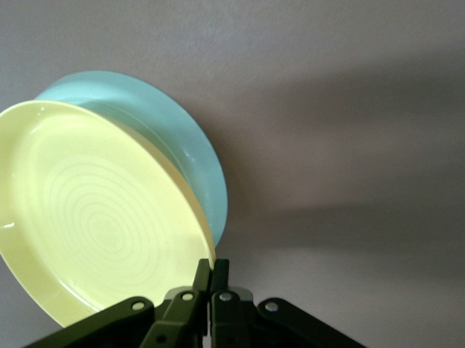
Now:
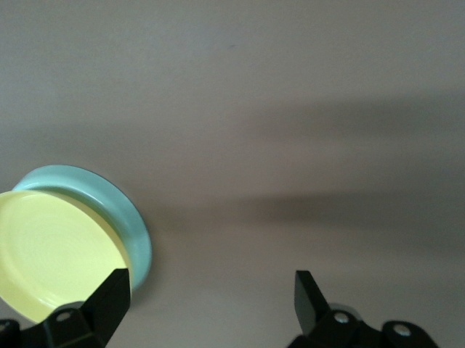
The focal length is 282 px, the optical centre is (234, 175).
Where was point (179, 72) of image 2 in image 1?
out of view
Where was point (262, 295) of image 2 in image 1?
[425, 253]
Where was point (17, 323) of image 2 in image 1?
on the gripper
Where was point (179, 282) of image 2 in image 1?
[276, 241]
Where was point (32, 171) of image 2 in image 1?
[43, 88]
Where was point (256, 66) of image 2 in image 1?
out of view
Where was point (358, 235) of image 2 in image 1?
out of view
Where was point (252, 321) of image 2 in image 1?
[401, 298]
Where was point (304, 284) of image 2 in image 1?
on the gripper
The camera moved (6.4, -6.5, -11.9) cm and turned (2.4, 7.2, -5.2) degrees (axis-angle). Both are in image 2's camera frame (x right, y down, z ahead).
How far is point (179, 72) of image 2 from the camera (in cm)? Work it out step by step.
Match in image 1: out of view, so can't triangulate
Estimated depth: about 24.9 cm
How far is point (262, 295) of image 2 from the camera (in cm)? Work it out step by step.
Match in image 1: (425, 253)
Lens distortion: small
With the camera's turn undone = (425, 253) rotated by (-2.4, -7.2, 5.2) degrees = (372, 274)
Shift in x = 372 - 262 = 110 px
Pixels from centre = 372 - 234 = 138 px
Depth = (focal length * move right - pixels from centre * move ahead) / shift = (282 * 6.4 - 138 * (-11.9)) / 110 = (1804.8 - (-1642.2)) / 110 = 3447 / 110 = 31.3 cm
